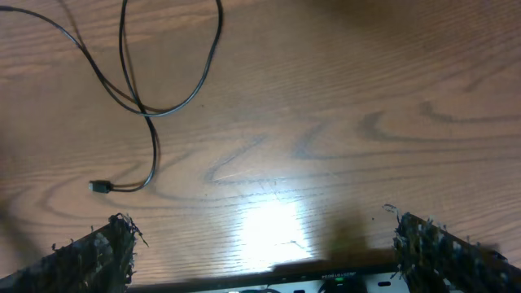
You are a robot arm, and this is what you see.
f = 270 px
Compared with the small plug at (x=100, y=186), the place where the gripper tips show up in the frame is lower.
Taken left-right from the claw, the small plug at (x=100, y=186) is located 254 millimetres to the left.
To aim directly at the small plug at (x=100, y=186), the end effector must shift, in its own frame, down.
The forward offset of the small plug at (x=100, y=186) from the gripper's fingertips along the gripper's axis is 281 millimetres.
